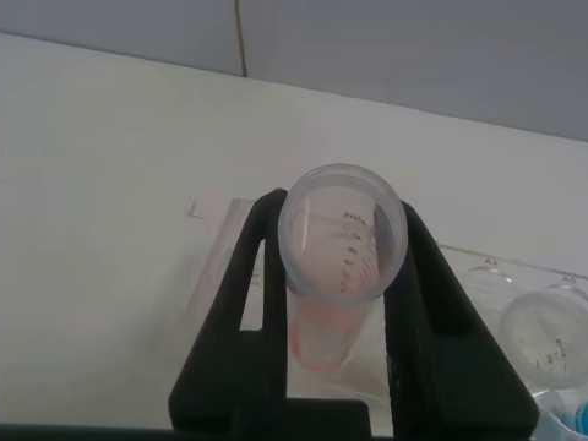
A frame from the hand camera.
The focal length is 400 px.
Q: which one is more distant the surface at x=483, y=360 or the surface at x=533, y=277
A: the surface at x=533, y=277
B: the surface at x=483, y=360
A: A
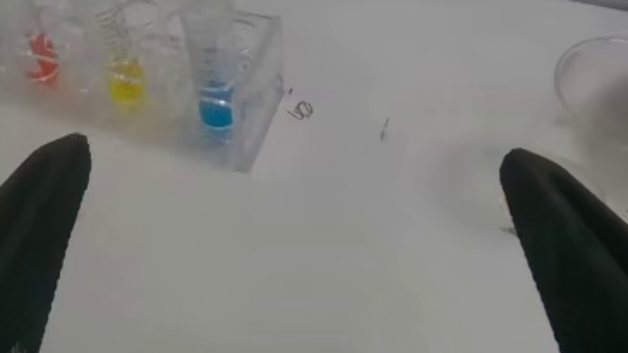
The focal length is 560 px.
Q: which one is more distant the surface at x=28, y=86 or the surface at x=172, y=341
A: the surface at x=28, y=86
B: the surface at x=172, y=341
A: A
